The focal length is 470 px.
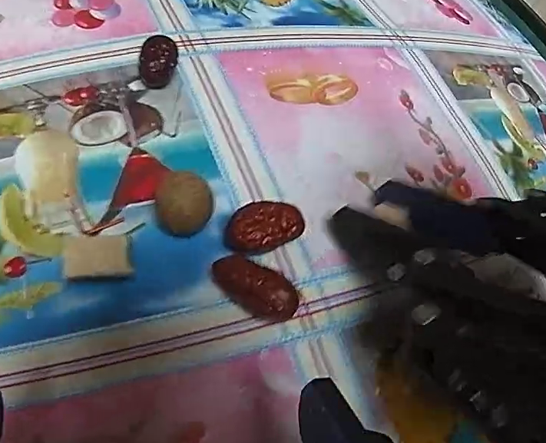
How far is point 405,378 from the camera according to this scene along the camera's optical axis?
0.17 metres

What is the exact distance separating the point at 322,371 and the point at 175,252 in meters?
0.07

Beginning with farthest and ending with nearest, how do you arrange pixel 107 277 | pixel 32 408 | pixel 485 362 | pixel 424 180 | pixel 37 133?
pixel 424 180
pixel 37 133
pixel 107 277
pixel 32 408
pixel 485 362

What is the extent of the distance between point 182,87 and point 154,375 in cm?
13.5

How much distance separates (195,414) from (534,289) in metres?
0.18

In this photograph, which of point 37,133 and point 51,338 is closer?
point 51,338

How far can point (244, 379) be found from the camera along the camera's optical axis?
153 mm

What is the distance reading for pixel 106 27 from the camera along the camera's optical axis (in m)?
0.23

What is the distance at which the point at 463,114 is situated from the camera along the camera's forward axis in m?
0.27

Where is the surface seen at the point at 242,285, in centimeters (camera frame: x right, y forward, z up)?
(-1.0, 16.1, -2.2)

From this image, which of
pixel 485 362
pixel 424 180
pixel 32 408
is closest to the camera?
pixel 485 362

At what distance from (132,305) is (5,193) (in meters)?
0.07

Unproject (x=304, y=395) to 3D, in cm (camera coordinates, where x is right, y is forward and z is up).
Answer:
(0.9, 11.3, -4.3)

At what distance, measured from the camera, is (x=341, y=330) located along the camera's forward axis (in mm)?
172

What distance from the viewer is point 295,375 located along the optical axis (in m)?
0.16

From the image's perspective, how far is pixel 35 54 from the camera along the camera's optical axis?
0.685ft

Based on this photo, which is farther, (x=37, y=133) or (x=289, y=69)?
(x=289, y=69)

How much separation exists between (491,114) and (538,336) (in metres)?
0.21

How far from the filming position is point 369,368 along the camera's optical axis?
0.17 meters

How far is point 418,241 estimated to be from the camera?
0.513 ft

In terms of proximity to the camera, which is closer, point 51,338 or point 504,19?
point 51,338

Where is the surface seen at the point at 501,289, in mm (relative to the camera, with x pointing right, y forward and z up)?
(69, 128, -18)

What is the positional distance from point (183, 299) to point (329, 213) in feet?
0.24
